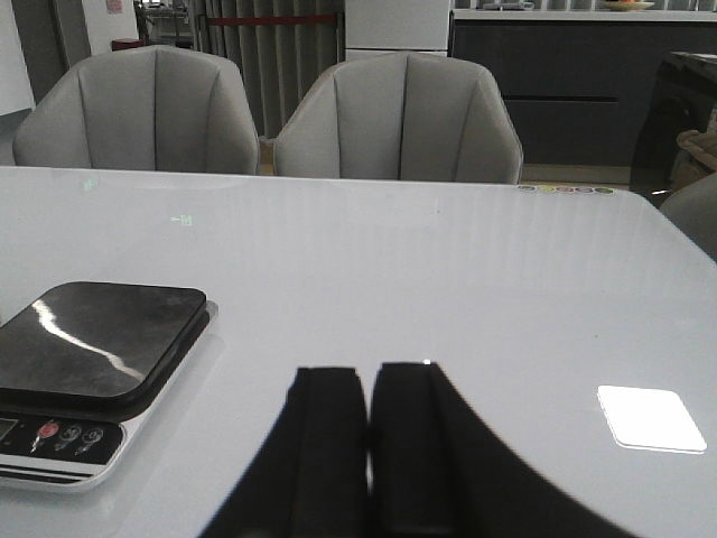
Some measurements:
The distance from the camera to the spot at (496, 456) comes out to 8 centimetres.
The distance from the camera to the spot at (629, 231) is 68 centimetres.
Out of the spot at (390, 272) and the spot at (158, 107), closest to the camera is the spot at (390, 272).
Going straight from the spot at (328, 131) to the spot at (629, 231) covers 62 centimetres.
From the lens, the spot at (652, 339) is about 47 centimetres away.
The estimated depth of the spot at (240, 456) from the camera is 35 centimetres.
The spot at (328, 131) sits 111 centimetres from the camera.
